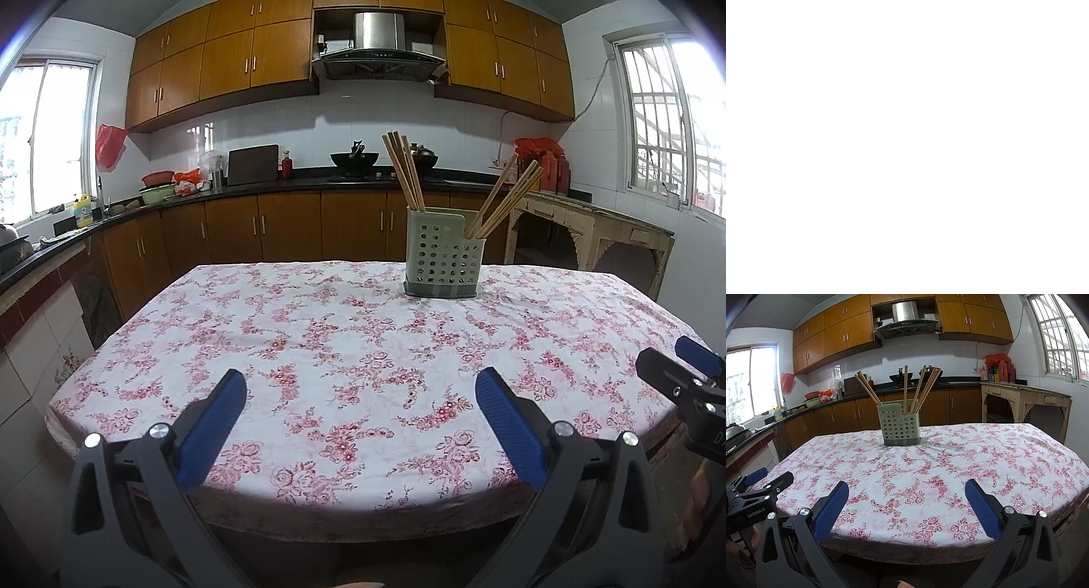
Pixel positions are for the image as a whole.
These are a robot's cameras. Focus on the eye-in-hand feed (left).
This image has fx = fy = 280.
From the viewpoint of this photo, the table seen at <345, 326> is 38.1 centimeters away.
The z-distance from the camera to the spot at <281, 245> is 163.5 centimeters.
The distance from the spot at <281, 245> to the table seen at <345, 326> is 138.3 centimeters.
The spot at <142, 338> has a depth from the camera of 32.5 centimeters.
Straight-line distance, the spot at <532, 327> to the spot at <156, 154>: 292.9 centimeters.
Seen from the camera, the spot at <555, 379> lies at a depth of 26.3 centimeters.
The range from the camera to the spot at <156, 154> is 180.0 centimeters.
